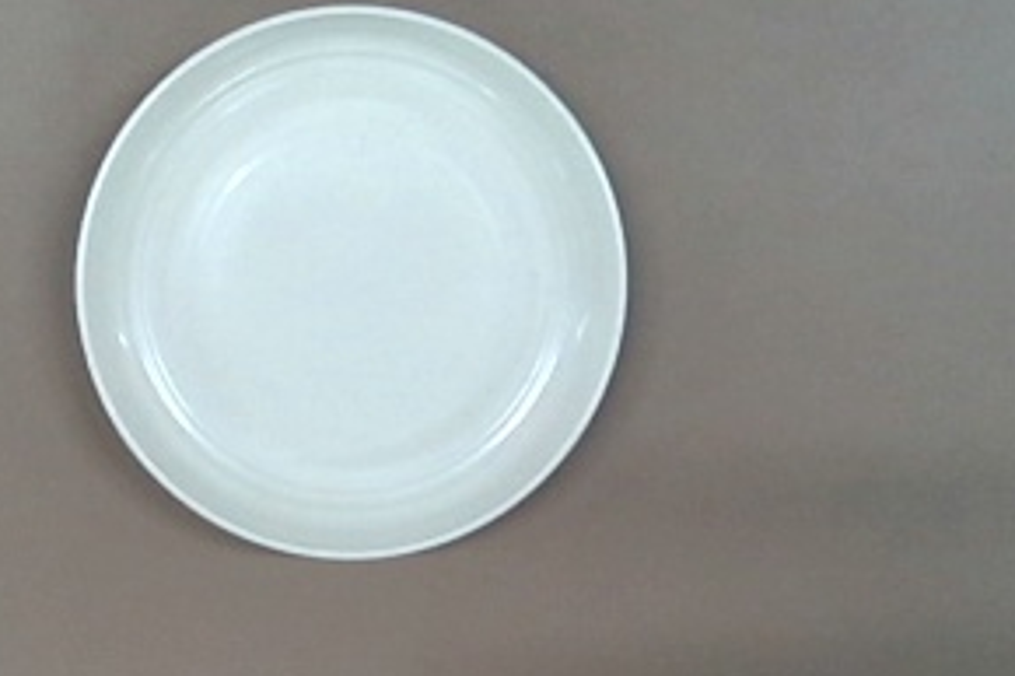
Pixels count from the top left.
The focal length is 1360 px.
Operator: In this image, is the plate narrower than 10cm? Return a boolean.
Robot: False
